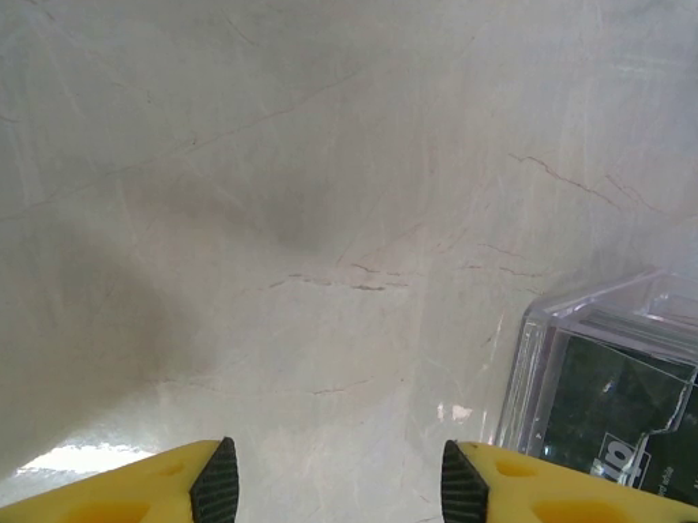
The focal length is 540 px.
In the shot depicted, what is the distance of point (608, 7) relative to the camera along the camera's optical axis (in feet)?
0.50

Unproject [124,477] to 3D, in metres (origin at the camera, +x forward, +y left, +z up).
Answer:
(0.073, 0.031, -0.030)

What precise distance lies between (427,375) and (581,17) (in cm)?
10.7

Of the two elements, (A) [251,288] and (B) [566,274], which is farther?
(B) [566,274]

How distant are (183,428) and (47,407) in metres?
0.03

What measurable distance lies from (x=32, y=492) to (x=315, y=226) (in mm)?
72

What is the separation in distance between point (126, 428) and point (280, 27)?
79 millimetres

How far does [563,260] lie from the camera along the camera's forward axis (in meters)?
0.18

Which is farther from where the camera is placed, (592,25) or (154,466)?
(592,25)

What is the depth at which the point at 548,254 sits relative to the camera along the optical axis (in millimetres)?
173

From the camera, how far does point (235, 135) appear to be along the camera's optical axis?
0.10m

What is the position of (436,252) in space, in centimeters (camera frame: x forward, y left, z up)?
(13.9, -2.3, 0.2)

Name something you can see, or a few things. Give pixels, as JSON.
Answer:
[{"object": "tray", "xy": [650, 308]}]

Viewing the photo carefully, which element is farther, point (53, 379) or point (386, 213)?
point (386, 213)

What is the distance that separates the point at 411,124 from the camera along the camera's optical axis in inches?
4.72

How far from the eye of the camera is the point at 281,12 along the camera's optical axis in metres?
0.09

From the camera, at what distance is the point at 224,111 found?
0.305 feet

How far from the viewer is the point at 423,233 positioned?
0.13 metres
